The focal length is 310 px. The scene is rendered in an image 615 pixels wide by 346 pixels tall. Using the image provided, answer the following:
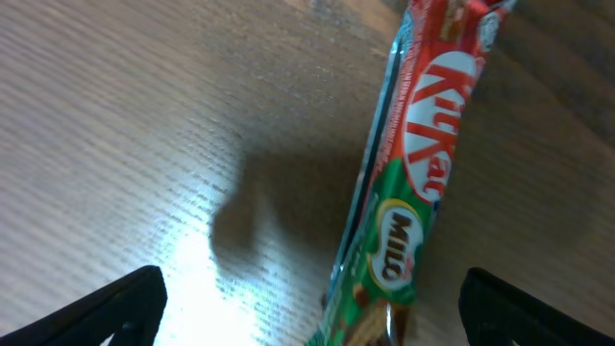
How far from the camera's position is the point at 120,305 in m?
0.075

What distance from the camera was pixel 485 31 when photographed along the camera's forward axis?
0.265ft

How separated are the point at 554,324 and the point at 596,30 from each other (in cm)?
10.3

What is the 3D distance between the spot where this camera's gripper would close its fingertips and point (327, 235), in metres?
0.026

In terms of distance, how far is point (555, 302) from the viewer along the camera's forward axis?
0.381ft

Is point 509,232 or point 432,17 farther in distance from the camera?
point 509,232

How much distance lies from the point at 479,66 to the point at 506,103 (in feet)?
0.121

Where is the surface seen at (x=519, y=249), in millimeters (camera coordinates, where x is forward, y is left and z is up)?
(115, -78, -28)

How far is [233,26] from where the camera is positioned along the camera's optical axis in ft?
0.370

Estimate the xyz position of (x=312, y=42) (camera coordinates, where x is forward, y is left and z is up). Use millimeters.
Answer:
(112, -1, 47)

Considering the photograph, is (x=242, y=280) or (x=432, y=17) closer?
(x=432, y=17)

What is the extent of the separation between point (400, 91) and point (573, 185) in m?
0.078

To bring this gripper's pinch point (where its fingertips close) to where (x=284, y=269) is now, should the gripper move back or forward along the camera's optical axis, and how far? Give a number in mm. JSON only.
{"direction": "forward", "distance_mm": 25}

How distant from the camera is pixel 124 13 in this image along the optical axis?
0.115 metres

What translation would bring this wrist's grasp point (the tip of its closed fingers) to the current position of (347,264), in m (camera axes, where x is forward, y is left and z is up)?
(0.007, -0.013, 0.004)

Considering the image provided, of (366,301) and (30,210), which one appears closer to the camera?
(366,301)

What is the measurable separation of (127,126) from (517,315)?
13.6 cm

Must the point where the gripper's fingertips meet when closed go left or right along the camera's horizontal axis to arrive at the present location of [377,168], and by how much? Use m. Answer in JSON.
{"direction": "right", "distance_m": 0.022}

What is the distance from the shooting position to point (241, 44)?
0.113m

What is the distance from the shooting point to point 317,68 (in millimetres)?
113

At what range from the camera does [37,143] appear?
4.78 inches

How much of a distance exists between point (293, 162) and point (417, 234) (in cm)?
5.1

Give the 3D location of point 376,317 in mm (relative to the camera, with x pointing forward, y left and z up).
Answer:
(91, -19, -42)

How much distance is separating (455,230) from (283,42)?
93mm

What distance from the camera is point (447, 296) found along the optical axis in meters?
0.118
